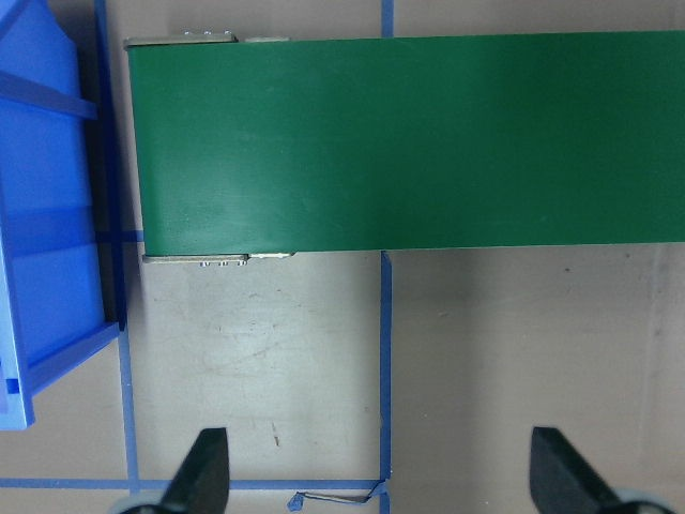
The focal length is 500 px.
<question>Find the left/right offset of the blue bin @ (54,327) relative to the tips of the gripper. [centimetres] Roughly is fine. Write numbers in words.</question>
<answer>Twenty-three centimetres to the left.</answer>
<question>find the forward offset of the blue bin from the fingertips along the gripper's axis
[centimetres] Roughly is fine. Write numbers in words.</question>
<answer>Twenty centimetres.</answer>
